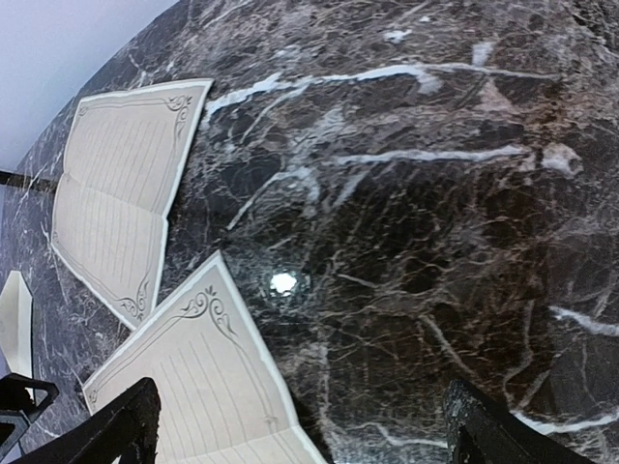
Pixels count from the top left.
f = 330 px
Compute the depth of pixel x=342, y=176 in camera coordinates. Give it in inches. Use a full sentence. The estimated depth of pixel x=342, y=176 from the camera is 5.6 in.
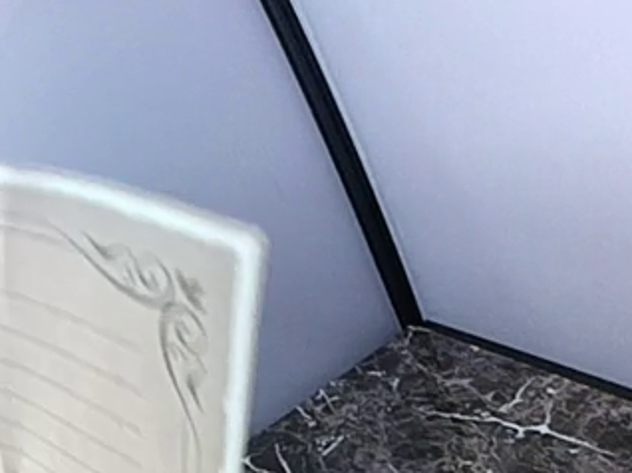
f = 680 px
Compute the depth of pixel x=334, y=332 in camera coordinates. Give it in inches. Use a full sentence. The estimated depth of pixel x=334, y=332 from the camera is 41.3 in.
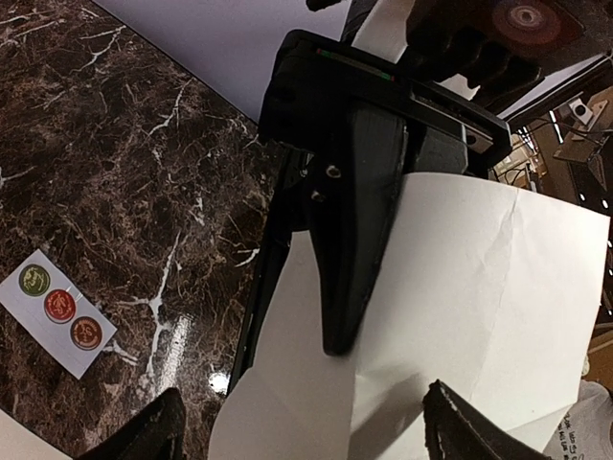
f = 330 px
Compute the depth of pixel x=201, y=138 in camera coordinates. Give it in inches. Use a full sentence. The estimated depth of pixel x=201, y=138 from the camera is 19.3 in.
